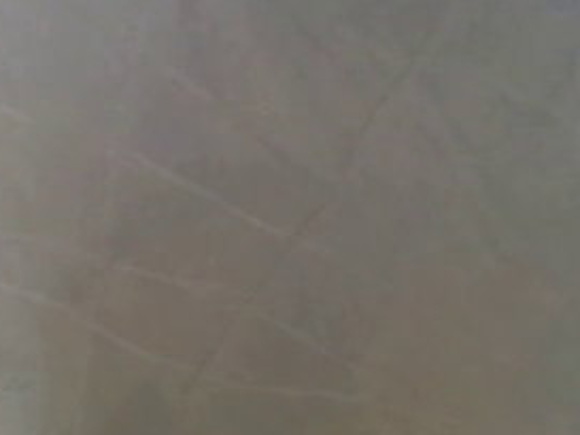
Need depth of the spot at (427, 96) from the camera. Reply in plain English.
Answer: Looking through the camera, the spot at (427, 96) is about 3 inches away.
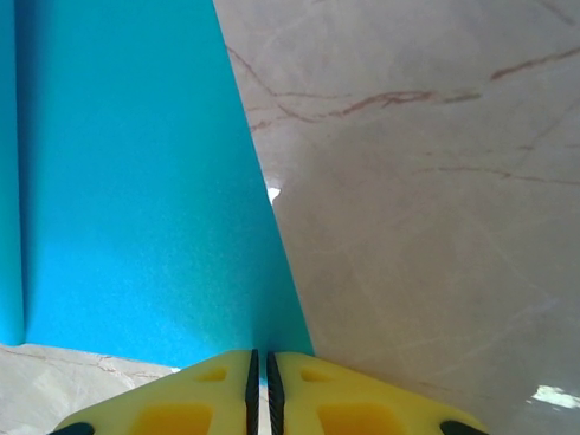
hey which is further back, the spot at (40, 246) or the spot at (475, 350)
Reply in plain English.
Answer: Depth comparison of the spot at (40, 246) and the spot at (475, 350): the farther is the spot at (40, 246).
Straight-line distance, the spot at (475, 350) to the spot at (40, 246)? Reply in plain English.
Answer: The estimated distance from the spot at (40, 246) to the spot at (475, 350) is 4 inches.
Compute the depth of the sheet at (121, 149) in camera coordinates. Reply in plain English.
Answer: Judging by eye, the sheet at (121, 149) is 3 inches from the camera.
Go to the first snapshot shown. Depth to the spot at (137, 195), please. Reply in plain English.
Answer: In camera coordinates, the spot at (137, 195) has a depth of 3 inches.
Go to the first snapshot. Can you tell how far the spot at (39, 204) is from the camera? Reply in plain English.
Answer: The distance between the camera and the spot at (39, 204) comes out to 3 inches.
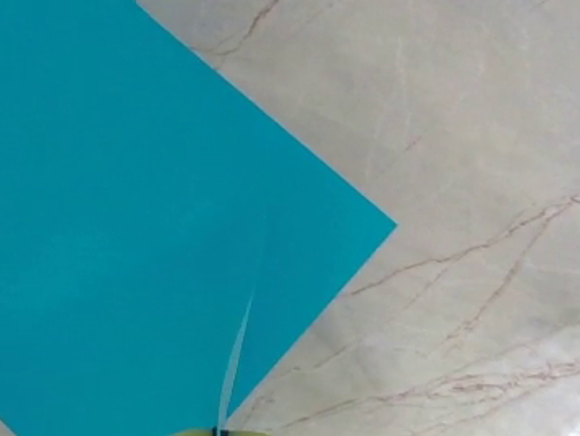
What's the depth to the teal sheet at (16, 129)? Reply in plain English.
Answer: Judging by eye, the teal sheet at (16, 129) is 6 inches from the camera.
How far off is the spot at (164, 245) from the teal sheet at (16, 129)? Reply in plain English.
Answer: The direct distance between the teal sheet at (16, 129) and the spot at (164, 245) works out to 2 inches.
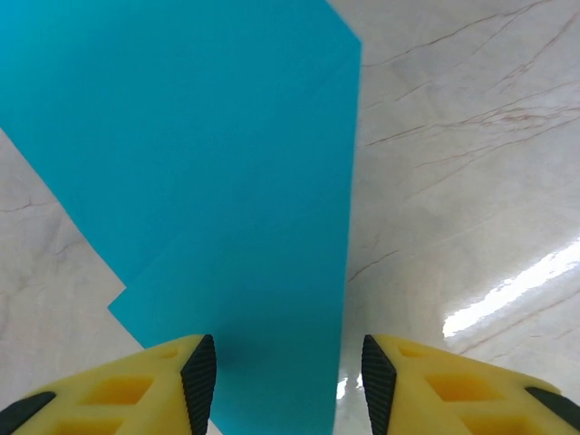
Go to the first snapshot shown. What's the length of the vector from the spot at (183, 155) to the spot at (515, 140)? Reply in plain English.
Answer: The actual distance between the spot at (183, 155) and the spot at (515, 140) is close to 1 inch.
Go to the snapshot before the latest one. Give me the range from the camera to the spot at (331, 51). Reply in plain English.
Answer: Seen from the camera, the spot at (331, 51) lies at a depth of 6 inches.
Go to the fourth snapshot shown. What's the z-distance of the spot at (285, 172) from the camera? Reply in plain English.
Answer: The distance from the camera to the spot at (285, 172) is 4 inches.
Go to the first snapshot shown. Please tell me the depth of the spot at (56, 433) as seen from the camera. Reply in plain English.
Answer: The estimated depth of the spot at (56, 433) from the camera is 3 inches.
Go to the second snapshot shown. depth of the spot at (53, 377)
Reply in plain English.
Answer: From the lens, the spot at (53, 377) is about 6 inches away.
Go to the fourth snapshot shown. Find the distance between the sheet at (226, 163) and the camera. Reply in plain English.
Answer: The distance from the camera to the sheet at (226, 163) is 5 inches.
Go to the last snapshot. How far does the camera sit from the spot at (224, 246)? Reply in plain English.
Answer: The spot at (224, 246) appears at a camera distance of 5 inches.
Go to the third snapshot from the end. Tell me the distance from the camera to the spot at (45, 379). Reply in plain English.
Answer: Relative to the camera, the spot at (45, 379) sits at a depth of 6 inches.
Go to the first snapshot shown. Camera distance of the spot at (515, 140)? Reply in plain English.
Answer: Looking through the camera, the spot at (515, 140) is about 3 inches away.
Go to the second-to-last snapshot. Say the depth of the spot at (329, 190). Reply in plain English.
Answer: The spot at (329, 190) is at a depth of 6 inches.
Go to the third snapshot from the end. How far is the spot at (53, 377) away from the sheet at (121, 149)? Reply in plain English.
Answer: The 3D distance between the spot at (53, 377) and the sheet at (121, 149) comes to 4 inches.
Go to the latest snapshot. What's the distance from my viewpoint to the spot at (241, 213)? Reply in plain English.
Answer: The spot at (241, 213) is at a depth of 5 inches.
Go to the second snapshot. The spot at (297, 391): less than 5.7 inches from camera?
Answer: yes
